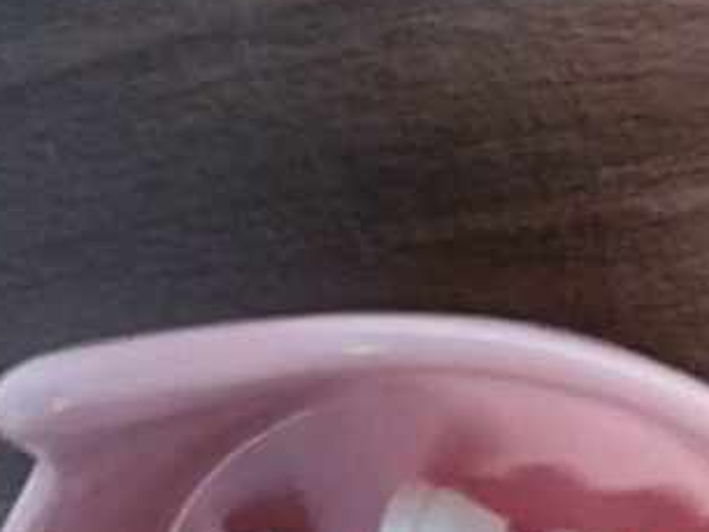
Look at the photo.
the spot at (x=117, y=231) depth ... 4.9in
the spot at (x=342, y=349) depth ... 2.8in
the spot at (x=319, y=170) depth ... 4.6in
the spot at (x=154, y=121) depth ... 4.9in
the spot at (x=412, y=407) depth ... 4.1in
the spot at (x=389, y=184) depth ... 4.5in
